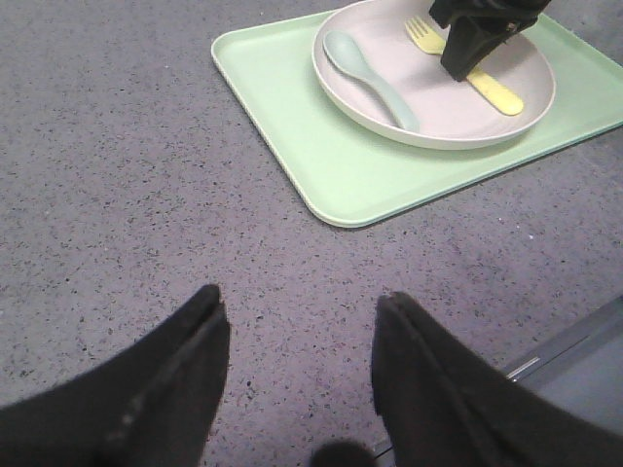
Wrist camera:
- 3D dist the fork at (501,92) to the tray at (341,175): 0.188 metres
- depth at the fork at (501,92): 0.451 metres
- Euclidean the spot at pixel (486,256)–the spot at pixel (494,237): 0.020 metres
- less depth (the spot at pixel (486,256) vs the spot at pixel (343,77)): the spot at pixel (486,256)
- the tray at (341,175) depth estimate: 0.383 metres
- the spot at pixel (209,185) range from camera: 0.371 metres
